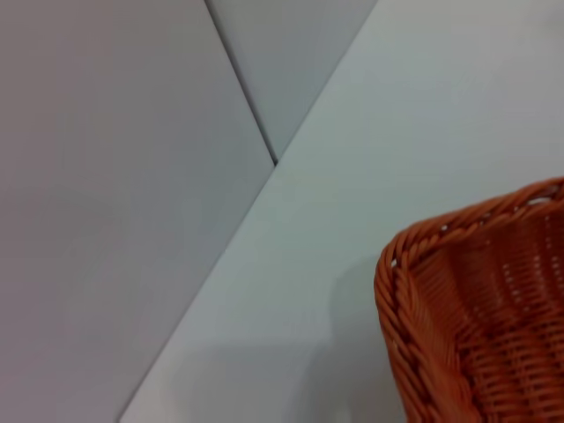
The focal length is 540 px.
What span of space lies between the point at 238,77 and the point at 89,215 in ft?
0.40

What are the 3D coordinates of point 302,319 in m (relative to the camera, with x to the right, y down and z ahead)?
(0.016, 0.065, 0.332)

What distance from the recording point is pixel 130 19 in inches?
9.17

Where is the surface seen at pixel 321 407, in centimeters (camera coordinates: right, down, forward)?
(2.5, 11.0, 30.6)

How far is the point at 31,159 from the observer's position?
21.3cm

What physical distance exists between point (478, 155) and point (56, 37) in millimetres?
264

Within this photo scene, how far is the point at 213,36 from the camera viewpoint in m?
0.28

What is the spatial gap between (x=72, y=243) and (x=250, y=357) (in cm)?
13.5

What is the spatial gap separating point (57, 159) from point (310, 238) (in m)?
0.18

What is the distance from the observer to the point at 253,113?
1.129 ft

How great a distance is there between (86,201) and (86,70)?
5.9 cm

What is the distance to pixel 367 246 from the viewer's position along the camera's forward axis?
13.55 inches

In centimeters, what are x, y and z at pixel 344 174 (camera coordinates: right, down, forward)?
(4.7, -2.7, 37.4)

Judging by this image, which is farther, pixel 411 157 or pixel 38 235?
pixel 411 157

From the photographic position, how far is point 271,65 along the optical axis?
0.34 metres

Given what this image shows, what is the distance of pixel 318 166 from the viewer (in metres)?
0.38

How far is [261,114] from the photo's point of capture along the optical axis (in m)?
0.35

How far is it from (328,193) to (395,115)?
77 mm

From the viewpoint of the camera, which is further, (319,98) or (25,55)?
(319,98)

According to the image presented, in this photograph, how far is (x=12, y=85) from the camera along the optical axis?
0.20 m
